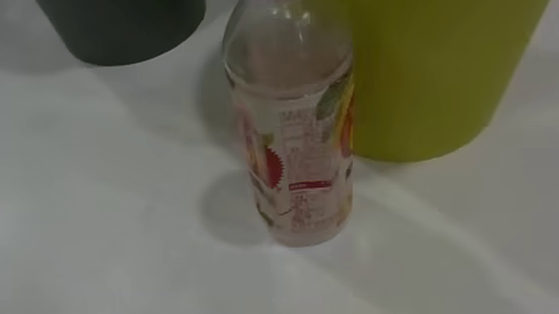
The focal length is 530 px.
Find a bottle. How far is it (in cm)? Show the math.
Pixel: (289, 71)
Edge pixels: (231, 88), (352, 62)
Apparent size = √((352 − 231)² + (88 − 62)²) = 124 px
Physical size ≈ 6.1 cm
Distance = focal length × physical size ÷ apparent size = 530 × 6.1 ÷ 124 = 26.1 cm
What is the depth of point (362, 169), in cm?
39.4
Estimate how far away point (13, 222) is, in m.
0.414
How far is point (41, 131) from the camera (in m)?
0.472
